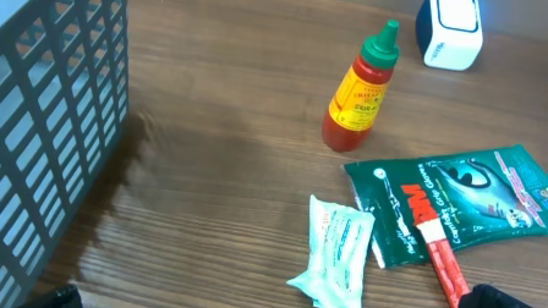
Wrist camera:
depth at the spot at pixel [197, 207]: 44.6 cm
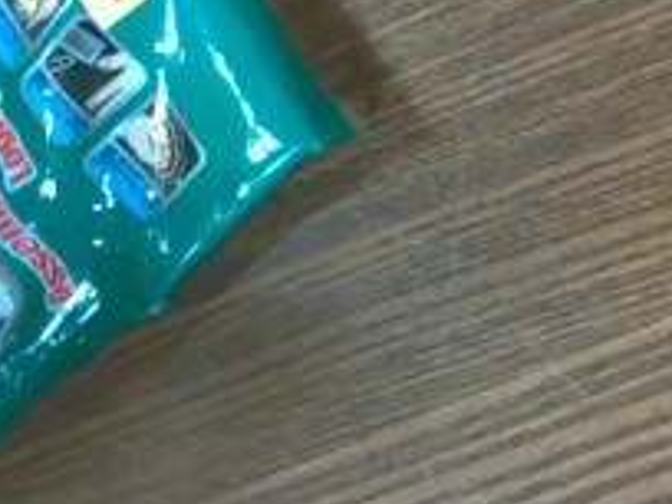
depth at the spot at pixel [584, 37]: 17.3 cm
